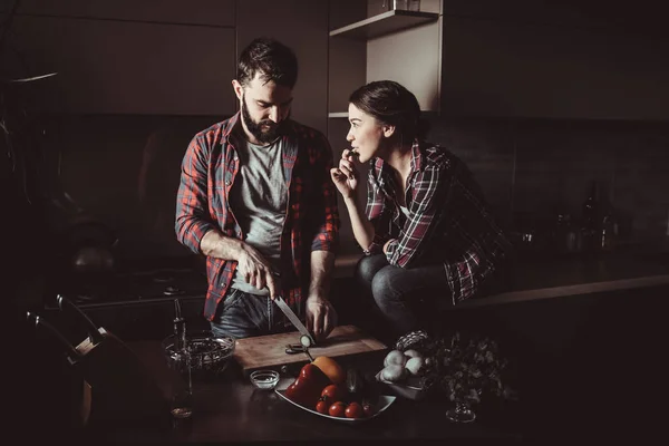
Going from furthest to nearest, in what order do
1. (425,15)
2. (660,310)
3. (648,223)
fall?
(648,223) > (660,310) > (425,15)

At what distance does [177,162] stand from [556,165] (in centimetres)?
208

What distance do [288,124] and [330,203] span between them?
1.01ft

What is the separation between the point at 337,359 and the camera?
186 cm

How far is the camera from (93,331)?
1.48 meters

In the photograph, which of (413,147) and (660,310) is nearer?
(413,147)

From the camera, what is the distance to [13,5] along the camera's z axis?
2.52 meters

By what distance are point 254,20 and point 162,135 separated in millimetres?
669

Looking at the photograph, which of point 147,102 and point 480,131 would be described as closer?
point 147,102

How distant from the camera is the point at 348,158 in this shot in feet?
7.79

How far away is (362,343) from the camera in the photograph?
1.95 metres

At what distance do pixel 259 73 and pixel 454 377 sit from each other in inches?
44.5

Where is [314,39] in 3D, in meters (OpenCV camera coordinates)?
(-0.09, -0.86, 3.16)

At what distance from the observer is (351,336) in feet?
6.63

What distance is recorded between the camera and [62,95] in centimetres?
264

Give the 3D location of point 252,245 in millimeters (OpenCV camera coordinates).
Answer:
(-275, 77, 2268)

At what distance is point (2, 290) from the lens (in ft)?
8.21

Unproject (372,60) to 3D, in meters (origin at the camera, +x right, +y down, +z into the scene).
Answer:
(0.18, -0.78, 3.25)

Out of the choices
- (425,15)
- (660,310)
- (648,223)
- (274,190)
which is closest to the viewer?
(274,190)

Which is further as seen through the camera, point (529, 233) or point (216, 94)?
point (529, 233)

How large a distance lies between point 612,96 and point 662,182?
1.10 meters

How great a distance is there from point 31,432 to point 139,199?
52.1 inches

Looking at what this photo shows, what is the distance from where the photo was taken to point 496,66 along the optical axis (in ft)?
9.53
